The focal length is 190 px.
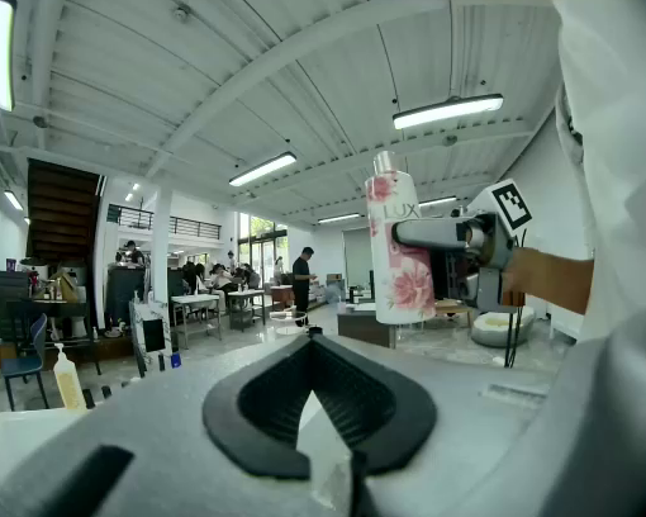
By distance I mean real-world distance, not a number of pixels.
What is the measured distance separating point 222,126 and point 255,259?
4.537 metres

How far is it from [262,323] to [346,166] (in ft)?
11.867

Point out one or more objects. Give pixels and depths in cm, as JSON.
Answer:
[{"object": "held bottle", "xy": [390, 251], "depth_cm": 21.0}]

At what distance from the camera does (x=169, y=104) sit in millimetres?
1205

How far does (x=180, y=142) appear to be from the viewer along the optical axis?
5.304ft

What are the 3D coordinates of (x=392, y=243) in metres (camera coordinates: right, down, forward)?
(0.078, -0.016, 0.210)

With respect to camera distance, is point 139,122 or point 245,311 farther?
point 245,311

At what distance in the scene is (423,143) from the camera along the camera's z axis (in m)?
2.214

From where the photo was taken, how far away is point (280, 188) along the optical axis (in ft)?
10.610

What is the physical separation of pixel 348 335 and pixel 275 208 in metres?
4.021

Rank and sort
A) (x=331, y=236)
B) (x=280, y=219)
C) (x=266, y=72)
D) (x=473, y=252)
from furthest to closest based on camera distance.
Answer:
(x=331, y=236) → (x=280, y=219) → (x=266, y=72) → (x=473, y=252)

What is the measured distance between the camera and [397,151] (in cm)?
237.9

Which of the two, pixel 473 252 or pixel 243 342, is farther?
pixel 243 342

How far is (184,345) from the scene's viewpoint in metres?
2.511

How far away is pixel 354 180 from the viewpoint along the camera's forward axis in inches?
141.63

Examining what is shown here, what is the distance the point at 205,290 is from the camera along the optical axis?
129.51 inches

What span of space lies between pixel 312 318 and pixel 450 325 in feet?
9.572

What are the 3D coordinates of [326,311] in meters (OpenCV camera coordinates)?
(0.100, 1.468, 5.275)
